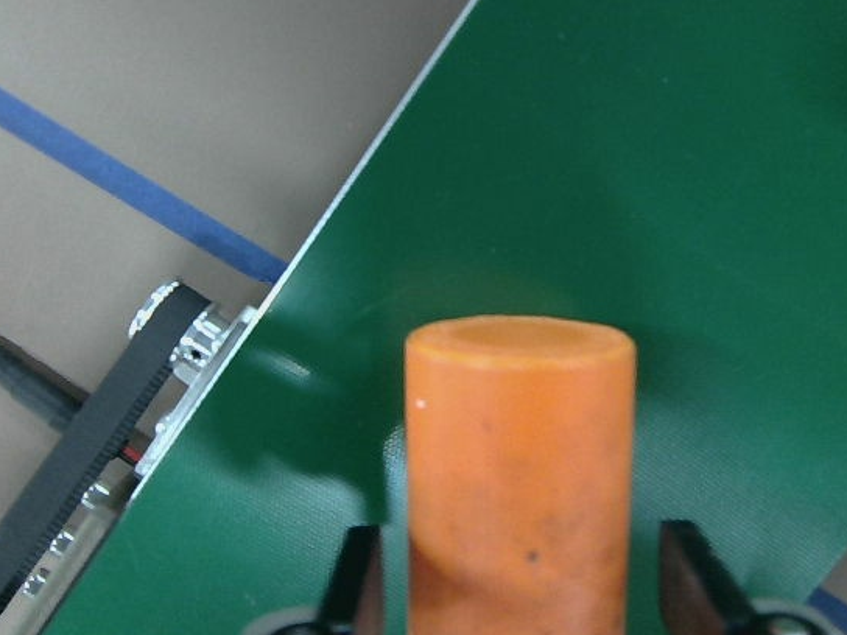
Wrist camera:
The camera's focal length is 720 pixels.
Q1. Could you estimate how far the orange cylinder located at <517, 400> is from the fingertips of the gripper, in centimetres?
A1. approximately 5.1 cm

